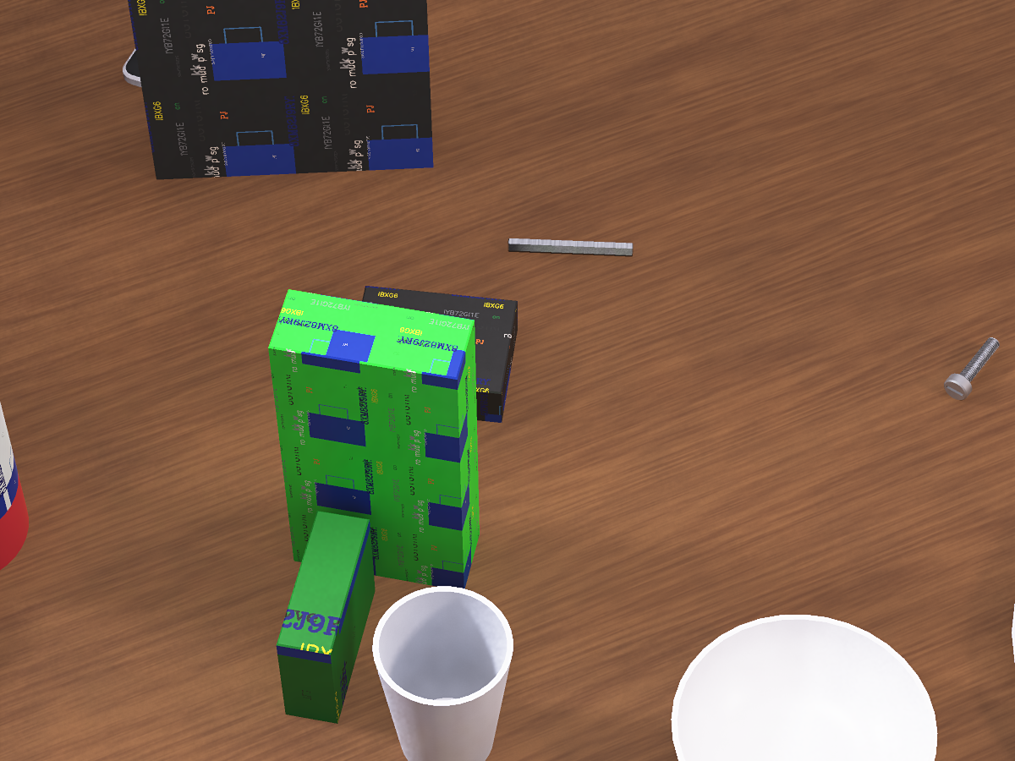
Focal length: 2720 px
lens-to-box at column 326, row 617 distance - 1.38 meters
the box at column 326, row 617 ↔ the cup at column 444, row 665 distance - 0.07 meters
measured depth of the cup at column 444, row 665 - 1.41 meters
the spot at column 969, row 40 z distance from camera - 1.73 meters
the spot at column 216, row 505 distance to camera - 1.51 meters
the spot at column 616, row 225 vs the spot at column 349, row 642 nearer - The spot at column 349, row 642
